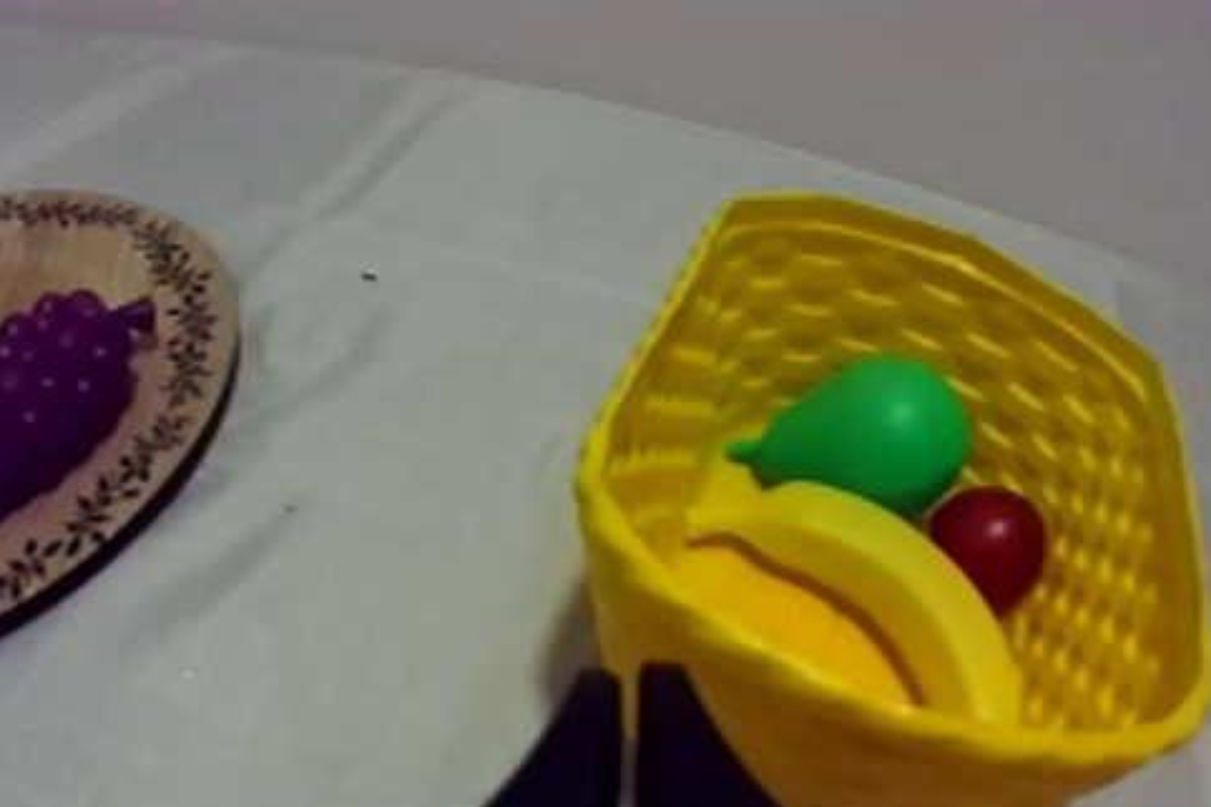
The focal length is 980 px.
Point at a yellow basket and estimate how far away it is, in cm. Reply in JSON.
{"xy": [825, 280], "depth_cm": 36.9}
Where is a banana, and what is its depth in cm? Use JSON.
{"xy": [820, 529], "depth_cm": 33.8}
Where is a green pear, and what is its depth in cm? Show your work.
Position in the image: (873, 433)
Edges: (786, 411), (968, 449)
Apparent size = √((968 − 786)² + (449 − 411)²) = 186 px
Actual size ≈ 7.2 cm
Distance = focal length × actual size ÷ apparent size = 980 × 7.2 ÷ 186 = 37.9 cm
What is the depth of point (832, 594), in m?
0.338
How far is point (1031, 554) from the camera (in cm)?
34.1
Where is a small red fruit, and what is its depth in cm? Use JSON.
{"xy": [983, 526], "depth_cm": 33.9}
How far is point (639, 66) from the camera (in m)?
0.621
